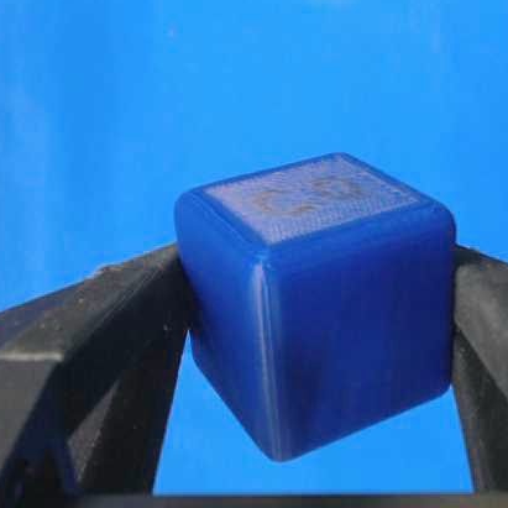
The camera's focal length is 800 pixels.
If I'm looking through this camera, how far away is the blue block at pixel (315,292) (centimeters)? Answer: Close to 11.8 centimeters.
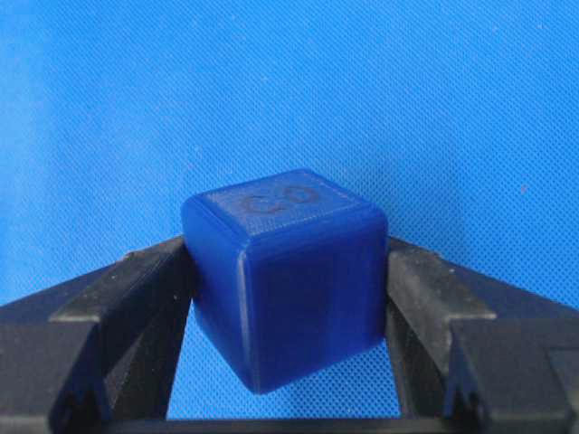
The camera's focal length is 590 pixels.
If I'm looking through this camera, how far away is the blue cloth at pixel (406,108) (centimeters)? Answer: Close to 19.7 centimeters.
